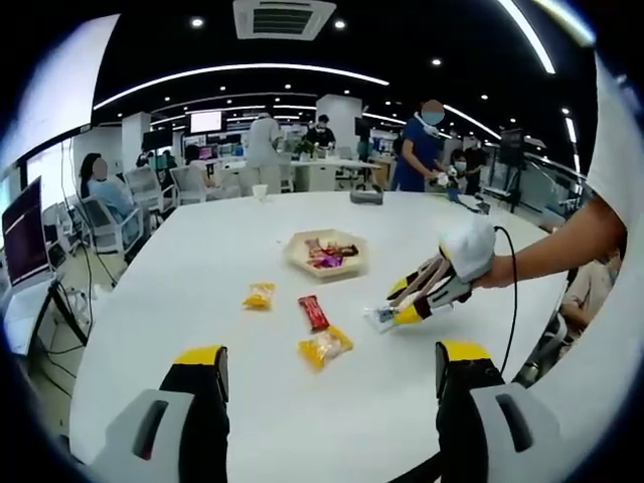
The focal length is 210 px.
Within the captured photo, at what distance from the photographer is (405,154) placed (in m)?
1.420

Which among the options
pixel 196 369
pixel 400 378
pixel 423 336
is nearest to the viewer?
pixel 196 369

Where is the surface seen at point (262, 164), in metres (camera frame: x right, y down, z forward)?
(-0.736, -0.924, 2.186)

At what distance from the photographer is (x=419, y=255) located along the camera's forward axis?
22.73 inches

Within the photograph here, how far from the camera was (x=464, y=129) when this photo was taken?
430.1 centimetres

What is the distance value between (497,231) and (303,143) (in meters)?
2.963

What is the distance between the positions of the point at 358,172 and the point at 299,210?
3707 millimetres

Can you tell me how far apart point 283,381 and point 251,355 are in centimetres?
6.6

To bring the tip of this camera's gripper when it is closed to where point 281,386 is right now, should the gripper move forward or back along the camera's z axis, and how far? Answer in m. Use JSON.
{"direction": "forward", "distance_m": 0.109}

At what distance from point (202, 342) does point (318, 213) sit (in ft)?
2.149

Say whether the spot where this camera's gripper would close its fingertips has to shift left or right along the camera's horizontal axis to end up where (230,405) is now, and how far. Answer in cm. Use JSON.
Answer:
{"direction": "left", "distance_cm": 12.1}

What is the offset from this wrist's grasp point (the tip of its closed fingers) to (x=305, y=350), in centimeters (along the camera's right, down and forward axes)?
(-3.0, 9.7, 15.4)

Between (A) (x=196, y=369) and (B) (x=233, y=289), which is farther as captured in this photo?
(B) (x=233, y=289)

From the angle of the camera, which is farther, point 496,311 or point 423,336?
point 496,311

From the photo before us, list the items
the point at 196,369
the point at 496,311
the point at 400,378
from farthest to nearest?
the point at 496,311, the point at 400,378, the point at 196,369

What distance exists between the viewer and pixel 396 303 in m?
0.349

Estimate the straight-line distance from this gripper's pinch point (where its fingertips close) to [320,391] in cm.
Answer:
17.4

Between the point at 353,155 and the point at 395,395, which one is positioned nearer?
the point at 395,395

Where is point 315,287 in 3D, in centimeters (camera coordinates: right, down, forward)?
(-2.6, 8.3, 43.4)

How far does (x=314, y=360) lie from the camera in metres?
0.263

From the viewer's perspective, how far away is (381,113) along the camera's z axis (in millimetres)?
5150

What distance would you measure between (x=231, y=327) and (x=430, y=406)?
0.329 m

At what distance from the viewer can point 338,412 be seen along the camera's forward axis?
0.673 ft

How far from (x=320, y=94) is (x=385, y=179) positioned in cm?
327.7

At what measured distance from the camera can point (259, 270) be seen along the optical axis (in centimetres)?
47.5

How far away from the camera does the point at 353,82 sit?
4.209 meters

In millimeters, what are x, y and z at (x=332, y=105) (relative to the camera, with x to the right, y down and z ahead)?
(129, -3922, 4962)
